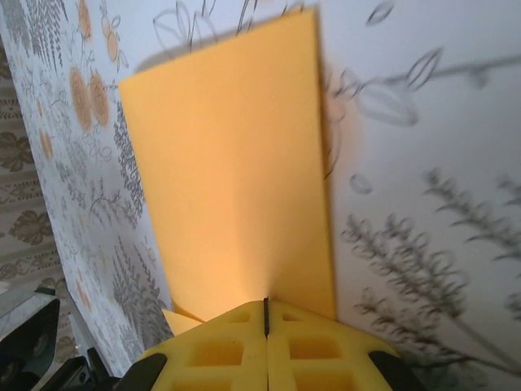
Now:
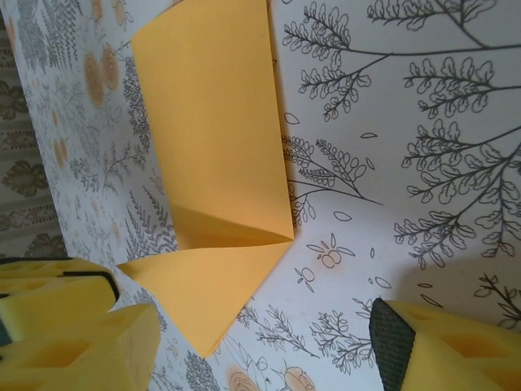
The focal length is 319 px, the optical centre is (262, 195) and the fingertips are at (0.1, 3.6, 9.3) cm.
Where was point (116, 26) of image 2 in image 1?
[108, 59]
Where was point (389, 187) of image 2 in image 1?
out of view
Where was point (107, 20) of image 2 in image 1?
[97, 46]
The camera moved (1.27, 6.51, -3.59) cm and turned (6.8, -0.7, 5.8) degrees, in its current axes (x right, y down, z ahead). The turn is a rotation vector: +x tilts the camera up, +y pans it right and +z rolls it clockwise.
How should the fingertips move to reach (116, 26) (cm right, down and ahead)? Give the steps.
In image 1: (108, 59)
Lens distortion: small
With the camera's turn undone = (108, 59) rotated by (-6.8, 0.7, -5.8) degrees = (108, 117)
Disparity in y = 117 - 26 = 91 px
Pixels from centre = 117 - 195 = -78 px
Depth = (focal length * move down - pixels from centre * move ahead) / disparity = (319 * 6.51 - (-78) * (-3.59)) / 91 = (2076.69 - 280.02) / 91 = 1796.67 / 91 = 19.7 cm
Right of the camera ≈ -9.2 cm
Down from the camera ≈ -10.5 cm
Offset = (right, down, depth) - fingertips = (-9.2, -10.5, 19.7) - (0.1, 3.6, 9.3) = (-9.3, -14.1, 10.4) cm
Between the fingers? no
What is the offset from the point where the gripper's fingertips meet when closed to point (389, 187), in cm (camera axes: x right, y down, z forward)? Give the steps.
In image 1: out of view, so can't triangulate
Depth by eye ≈ 8.9 cm
Right of the camera = (x - centre x) * depth / focal length = (389 - 262) * 8.9 / 319 = 3.5 cm
Down from the camera = (y - centre y) * depth / focal length = (187 - 195) * 8.9 / 319 = -0.2 cm
Offset = (right, down, depth) - fingertips = (3.5, -0.2, 8.9) - (0.1, 3.6, 9.3) = (3.4, -3.8, -0.4) cm
Between the fingers? no
